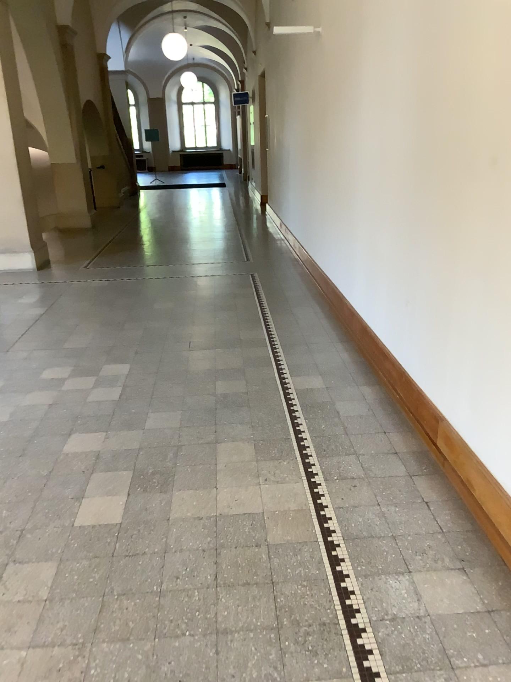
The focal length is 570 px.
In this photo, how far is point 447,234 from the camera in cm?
258

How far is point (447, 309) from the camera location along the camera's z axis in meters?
2.61

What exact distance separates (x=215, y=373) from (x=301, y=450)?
1140mm

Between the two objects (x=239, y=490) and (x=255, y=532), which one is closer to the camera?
(x=255, y=532)

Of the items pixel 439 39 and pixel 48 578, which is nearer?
pixel 48 578

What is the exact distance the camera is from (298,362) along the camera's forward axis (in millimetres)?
4023

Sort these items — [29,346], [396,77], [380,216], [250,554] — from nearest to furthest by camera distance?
[250,554] < [396,77] < [380,216] < [29,346]

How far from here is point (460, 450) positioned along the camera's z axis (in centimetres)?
247

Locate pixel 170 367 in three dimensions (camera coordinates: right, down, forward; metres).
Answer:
(-0.59, 0.24, 3.97)

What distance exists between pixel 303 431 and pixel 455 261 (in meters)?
1.20

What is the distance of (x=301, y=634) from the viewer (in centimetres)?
183

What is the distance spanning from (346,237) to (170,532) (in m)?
2.94

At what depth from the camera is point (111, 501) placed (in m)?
2.52

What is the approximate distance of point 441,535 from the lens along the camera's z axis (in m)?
2.26

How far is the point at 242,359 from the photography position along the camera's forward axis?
13.4 ft

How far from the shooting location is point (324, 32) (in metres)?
4.82

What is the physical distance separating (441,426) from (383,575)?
856mm

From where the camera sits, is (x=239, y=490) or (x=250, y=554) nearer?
(x=250, y=554)

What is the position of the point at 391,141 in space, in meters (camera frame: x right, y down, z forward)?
(0.80, -1.12, 3.32)

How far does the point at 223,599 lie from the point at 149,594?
10.5 inches

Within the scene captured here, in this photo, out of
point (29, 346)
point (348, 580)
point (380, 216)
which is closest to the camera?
point (348, 580)

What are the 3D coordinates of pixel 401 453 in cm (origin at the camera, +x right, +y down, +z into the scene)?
(74, 60, 284)

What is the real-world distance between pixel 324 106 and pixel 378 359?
248cm
